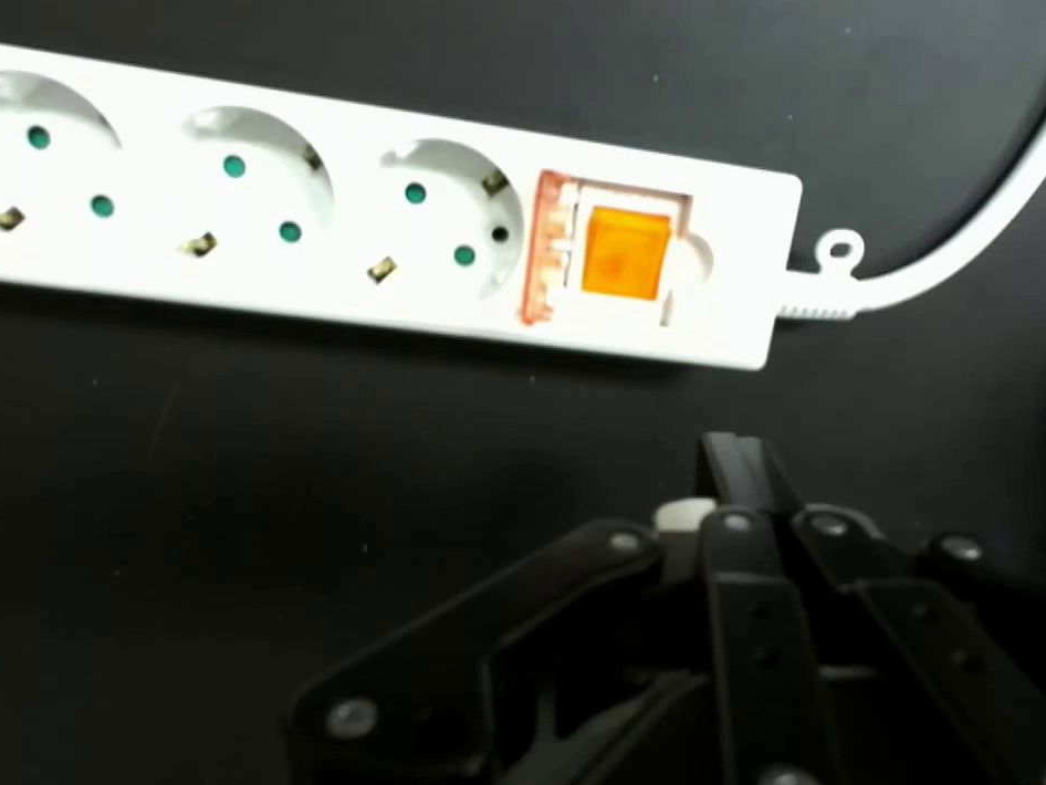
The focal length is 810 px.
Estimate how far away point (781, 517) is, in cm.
13.6
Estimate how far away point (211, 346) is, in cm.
22.3
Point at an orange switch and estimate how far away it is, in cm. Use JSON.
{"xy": [629, 236], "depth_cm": 19.3}
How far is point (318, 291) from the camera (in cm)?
19.6
